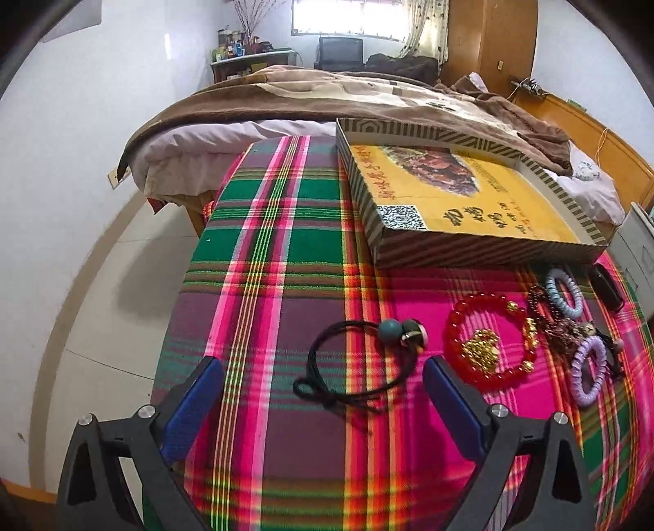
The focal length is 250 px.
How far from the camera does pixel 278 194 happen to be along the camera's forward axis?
21.4cm

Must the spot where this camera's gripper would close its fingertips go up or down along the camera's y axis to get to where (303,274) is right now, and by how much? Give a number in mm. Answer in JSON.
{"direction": "up", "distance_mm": 42}

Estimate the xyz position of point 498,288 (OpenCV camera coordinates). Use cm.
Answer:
(12.8, 0.2, 15.4)

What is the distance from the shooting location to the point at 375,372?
12.1 cm

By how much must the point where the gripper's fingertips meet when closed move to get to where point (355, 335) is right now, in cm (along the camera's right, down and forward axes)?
(1.7, -0.8, 0.3)

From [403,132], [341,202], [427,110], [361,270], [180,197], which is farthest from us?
[427,110]

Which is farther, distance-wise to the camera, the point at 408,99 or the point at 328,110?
the point at 408,99

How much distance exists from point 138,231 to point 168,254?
32.8 cm

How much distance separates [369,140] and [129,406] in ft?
2.866

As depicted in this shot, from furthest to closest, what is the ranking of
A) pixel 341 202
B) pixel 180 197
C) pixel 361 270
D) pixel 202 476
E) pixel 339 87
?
pixel 339 87, pixel 180 197, pixel 341 202, pixel 361 270, pixel 202 476

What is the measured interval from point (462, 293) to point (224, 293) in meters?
0.155

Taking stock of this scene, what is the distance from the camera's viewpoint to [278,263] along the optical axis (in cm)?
16.4

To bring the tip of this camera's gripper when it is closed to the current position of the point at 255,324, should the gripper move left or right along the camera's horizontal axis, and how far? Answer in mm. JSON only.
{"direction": "left", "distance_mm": 38}

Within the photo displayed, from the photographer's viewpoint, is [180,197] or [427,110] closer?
[180,197]

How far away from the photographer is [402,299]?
5.82 inches

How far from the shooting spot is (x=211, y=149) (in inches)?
17.58

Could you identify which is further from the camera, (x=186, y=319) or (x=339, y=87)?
(x=339, y=87)

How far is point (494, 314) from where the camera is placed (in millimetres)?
141

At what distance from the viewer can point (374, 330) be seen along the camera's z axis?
0.135m

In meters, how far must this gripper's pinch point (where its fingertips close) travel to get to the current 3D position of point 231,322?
0.055

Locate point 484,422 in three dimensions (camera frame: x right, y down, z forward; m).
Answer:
(0.052, 0.045, 0.061)

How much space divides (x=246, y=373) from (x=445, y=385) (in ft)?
0.309

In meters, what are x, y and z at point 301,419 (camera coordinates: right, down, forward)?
(-0.011, 0.063, 0.106)

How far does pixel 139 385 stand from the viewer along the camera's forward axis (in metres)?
0.560

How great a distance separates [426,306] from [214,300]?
0.426 ft

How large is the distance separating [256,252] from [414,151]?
0.254 metres

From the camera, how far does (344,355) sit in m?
0.127
